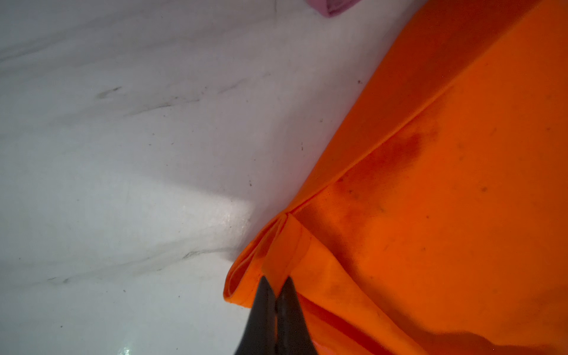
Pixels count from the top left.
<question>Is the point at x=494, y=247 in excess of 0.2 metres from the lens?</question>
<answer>No</answer>
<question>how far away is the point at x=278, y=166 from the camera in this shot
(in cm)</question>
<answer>Around 12.2 centimetres.</answer>
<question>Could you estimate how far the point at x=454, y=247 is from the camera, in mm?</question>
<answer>The point at x=454, y=247 sits about 121 millimetres away.</answer>
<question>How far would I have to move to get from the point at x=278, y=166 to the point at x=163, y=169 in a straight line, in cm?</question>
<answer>Close to 7.2 centimetres.</answer>
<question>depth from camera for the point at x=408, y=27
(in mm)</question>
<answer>Maybe 99 millimetres.</answer>
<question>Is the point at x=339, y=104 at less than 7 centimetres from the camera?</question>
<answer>No</answer>
